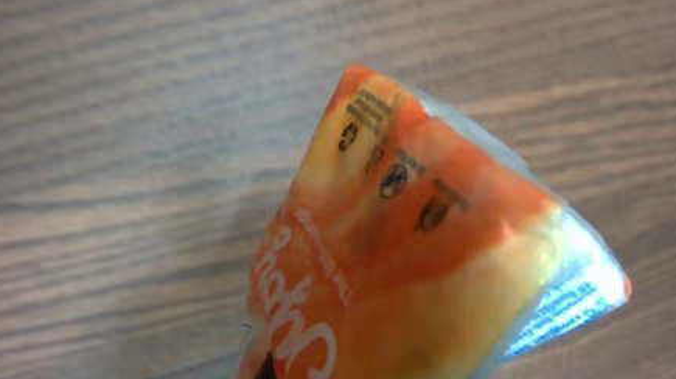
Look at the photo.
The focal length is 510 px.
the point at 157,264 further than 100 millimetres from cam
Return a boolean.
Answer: true
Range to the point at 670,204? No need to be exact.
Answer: 236 millimetres
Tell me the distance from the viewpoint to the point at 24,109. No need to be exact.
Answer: 175 millimetres
